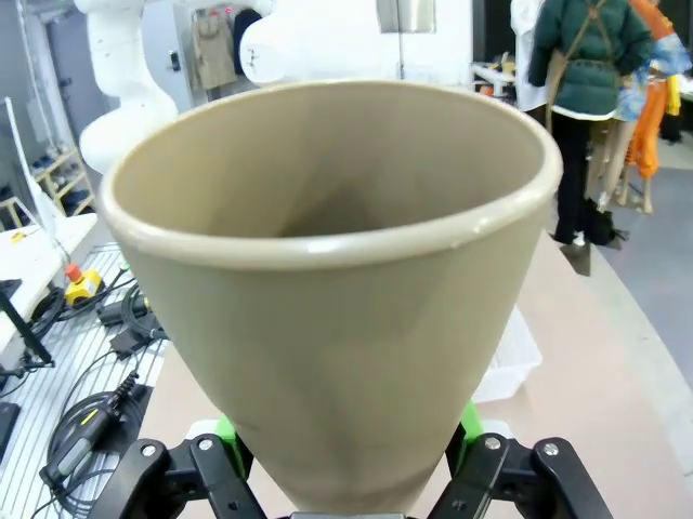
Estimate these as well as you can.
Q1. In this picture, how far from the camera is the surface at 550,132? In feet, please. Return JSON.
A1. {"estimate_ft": 5.5}

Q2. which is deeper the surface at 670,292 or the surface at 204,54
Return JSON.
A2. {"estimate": "surface at 204,54"}

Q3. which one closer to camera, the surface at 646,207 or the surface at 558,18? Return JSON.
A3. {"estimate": "surface at 558,18"}

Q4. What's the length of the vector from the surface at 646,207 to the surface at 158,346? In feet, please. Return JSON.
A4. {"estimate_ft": 9.7}

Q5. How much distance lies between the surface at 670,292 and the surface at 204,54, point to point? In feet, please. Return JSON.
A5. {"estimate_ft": 13.3}

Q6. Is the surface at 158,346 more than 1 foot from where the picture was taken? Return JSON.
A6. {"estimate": true}

